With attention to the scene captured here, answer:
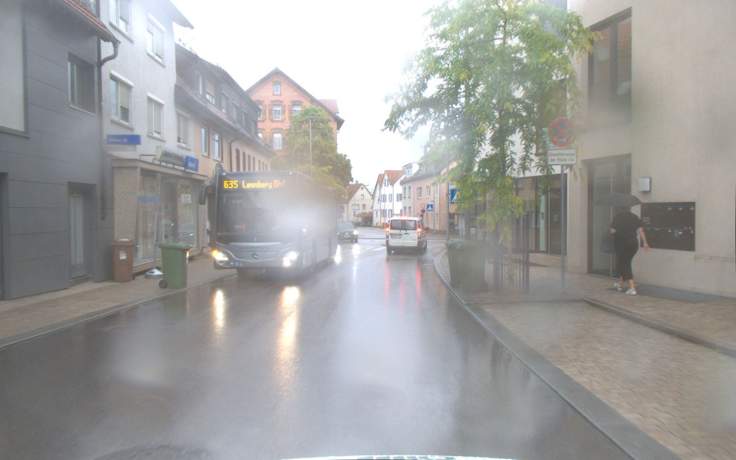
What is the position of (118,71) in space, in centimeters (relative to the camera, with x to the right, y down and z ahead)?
(-726, -419, 1756)

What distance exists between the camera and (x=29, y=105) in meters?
12.5

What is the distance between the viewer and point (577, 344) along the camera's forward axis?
7885mm

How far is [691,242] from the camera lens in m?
12.2

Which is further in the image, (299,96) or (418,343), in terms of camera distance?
(299,96)

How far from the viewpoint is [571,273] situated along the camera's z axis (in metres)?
15.4

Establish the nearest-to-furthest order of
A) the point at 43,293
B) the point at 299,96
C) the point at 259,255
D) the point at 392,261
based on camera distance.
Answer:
the point at 43,293 → the point at 259,255 → the point at 392,261 → the point at 299,96

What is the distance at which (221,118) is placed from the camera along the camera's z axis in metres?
29.2

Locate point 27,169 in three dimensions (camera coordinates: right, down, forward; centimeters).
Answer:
(-698, -109, 1246)

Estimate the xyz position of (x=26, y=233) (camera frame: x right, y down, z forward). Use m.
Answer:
(-6.91, 0.14, 12.30)

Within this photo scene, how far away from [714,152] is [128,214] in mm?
14263

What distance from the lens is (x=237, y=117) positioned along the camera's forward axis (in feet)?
128

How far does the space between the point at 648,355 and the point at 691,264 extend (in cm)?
605

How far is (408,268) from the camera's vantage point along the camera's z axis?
102ft

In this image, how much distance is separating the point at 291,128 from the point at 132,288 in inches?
2013

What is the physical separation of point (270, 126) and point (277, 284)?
5332 cm

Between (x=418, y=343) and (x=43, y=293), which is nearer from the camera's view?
(x=418, y=343)

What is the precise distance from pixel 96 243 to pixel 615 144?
13.0 m

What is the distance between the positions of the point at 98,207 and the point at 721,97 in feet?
47.0

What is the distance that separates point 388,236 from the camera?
31477 mm

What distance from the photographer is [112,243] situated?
54.1 ft

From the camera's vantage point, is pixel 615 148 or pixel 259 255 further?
pixel 259 255

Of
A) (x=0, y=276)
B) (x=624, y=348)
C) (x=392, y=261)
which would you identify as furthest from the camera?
(x=392, y=261)
